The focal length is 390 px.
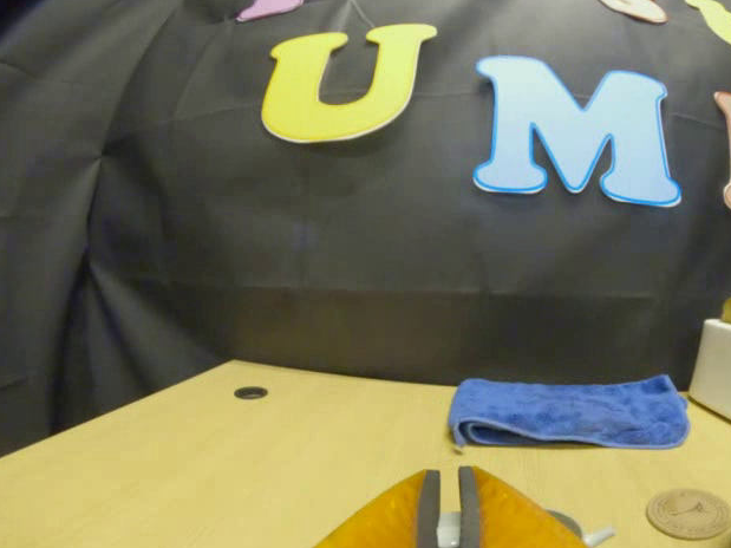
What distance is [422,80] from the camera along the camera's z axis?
64.8 cm

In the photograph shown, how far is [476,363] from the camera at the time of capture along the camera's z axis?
0.61m

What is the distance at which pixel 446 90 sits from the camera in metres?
0.64

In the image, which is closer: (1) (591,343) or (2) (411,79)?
(1) (591,343)

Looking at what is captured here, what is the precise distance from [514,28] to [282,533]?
1.01m

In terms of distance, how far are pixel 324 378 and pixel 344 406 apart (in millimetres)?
138

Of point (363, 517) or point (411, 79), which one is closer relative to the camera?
point (363, 517)

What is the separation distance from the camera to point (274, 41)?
2.387 feet

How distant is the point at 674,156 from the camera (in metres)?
0.49

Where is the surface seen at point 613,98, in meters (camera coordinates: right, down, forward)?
(0.445, -0.402, 0.529)

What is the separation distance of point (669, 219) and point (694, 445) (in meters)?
0.44

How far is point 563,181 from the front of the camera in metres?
0.56

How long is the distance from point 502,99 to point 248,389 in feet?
2.46

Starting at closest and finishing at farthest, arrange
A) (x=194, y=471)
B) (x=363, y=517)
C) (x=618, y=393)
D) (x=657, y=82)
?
1. (x=363, y=517)
2. (x=194, y=471)
3. (x=618, y=393)
4. (x=657, y=82)

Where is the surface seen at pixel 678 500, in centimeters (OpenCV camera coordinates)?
(28.7, 24.6, 19.8)

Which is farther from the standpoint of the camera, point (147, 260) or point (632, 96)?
point (147, 260)

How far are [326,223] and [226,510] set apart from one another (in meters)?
0.54

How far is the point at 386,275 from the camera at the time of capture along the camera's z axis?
0.64 metres

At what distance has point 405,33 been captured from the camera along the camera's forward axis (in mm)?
660

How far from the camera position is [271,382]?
25.68 inches

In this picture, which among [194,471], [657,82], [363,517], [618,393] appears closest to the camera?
[363,517]

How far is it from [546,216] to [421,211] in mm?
215

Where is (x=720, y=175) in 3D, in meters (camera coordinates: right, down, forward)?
(0.670, -0.249, 0.460)
